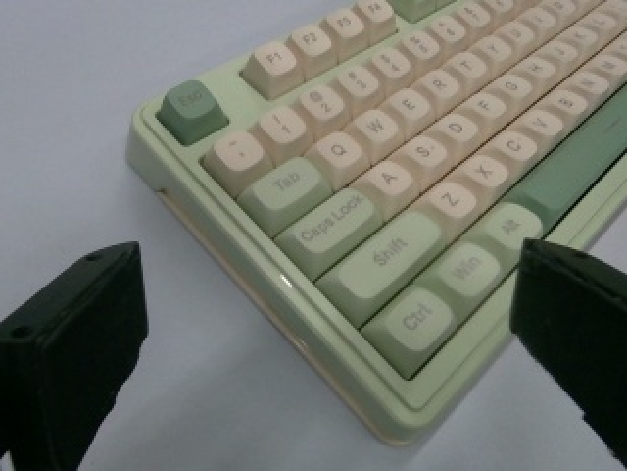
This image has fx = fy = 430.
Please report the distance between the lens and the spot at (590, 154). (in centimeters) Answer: 16 centimeters
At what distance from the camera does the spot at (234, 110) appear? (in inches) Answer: 6 inches
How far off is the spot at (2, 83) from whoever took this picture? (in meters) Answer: 0.20 meters
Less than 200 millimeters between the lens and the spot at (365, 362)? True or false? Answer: True
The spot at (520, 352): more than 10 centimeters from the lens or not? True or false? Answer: True
